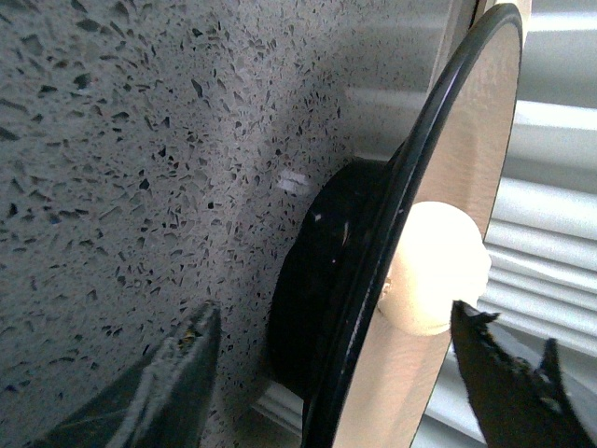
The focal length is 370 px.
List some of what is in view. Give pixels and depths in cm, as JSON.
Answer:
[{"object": "bun", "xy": [434, 271], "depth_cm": 13.9}]

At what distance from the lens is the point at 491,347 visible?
80 mm

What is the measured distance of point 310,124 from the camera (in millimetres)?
125

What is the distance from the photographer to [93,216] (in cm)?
6.8

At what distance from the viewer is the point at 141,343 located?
0.280ft

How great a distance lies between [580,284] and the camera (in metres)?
0.485

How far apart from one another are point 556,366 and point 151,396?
0.253 ft

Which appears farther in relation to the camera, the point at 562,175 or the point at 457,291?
the point at 562,175

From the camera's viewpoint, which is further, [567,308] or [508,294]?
[508,294]

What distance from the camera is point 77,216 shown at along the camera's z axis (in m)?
0.065

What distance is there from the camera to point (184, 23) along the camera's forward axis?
74 millimetres

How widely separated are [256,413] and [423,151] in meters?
0.123

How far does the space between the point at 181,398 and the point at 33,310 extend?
3.1cm

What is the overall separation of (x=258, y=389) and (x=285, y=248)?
0.056 meters

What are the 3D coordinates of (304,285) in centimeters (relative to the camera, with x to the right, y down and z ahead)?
(0.2, 2.0, 12.9)

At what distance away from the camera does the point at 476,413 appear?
8.7cm

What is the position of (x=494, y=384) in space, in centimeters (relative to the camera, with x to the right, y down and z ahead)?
(4.2, 3.4, 8.0)

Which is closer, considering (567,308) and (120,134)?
(120,134)
